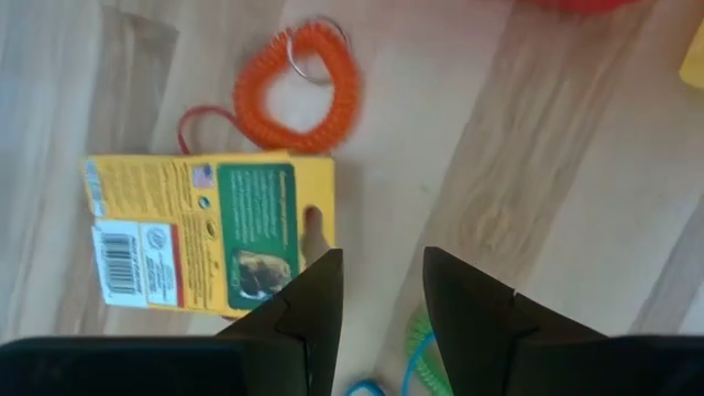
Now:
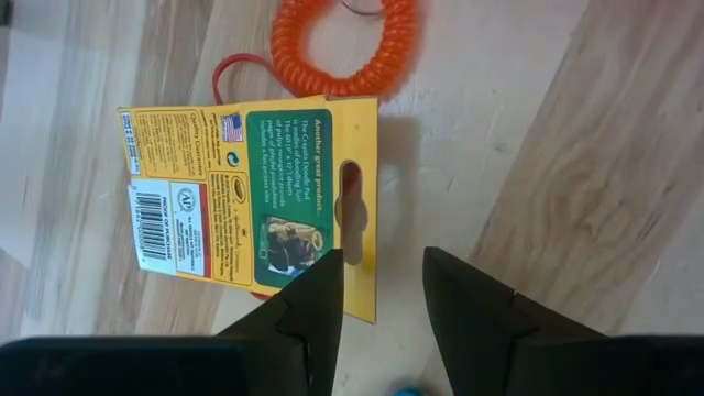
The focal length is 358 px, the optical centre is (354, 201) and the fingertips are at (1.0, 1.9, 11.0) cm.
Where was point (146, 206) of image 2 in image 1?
[113, 245]
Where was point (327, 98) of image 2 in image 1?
[289, 154]
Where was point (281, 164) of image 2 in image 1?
[250, 207]
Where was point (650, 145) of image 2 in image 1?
[525, 186]
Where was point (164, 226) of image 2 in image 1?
[133, 262]
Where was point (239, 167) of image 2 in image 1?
[210, 210]
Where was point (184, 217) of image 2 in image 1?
[154, 254]
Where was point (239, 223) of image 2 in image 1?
[211, 257]
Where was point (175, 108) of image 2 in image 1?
[144, 157]
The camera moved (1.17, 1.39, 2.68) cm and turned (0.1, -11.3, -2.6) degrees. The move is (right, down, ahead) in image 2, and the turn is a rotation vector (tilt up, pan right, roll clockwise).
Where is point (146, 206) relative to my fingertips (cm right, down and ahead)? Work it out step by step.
In image 1: (113, 245)
Lens distortion: small
With the camera's turn undone = (113, 245) rotated by (-0.1, 11.3, 2.6) degrees = (203, 233)
Shift in x = 203 - 146 = 57 px
Pixels from centre = 203 - 354 = -151 px
Depth = (focal length * move right - pixels from centre * move ahead) / shift = (358 * 1.17 - (-151) * 2.68) / 57 = (418.86 - (-404.68)) / 57 = 823.54 / 57 = 14.4 cm
Right of the camera = (x - centre x) * depth / focal length = (146 - 354) * 14.4 / 358 = -8.4 cm
Down from the camera = (y - centre y) * depth / focal length = (206 - 201) * 14.4 / 358 = 0.2 cm
From the fingertips = (right, down, depth) - fingertips = (-8.4, 0.2, 14.4) - (1.0, 1.9, 11.0) = (-9.4, -1.7, 3.4) cm
If I closed now, would that point be between the fingertips? no
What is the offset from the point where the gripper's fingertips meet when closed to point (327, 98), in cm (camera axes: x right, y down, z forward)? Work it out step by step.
In image 1: (289, 154)
Lens distortion: small
With the camera's turn undone = (289, 154) rotated by (-0.1, 11.3, 2.6) degrees = (362, 154)
Shift in y = 154 - 98 = 56 px
Pixels from centre = 154 - 201 = -47 px
Depth = (focal length * move down - pixels from centre * move ahead) / shift = (358 * 1.39 - (-47) * 2.68) / 56 = (497.62 - (-125.96)) / 56 = 623.58 / 56 = 11.1 cm
Right of the camera = (x - centre x) * depth / focal length = (327 - 354) * 11.1 / 358 = -0.8 cm
Down from the camera = (y - centre y) * depth / focal length = (98 - 201) * 11.1 / 358 = -3.2 cm
From the fingertips = (right, down, depth) - fingertips = (-0.8, -3.2, 11.1) - (1.0, 1.9, 11.0) = (-1.8, -5.1, 0.1) cm
If I closed now, would that point be between the fingertips? no
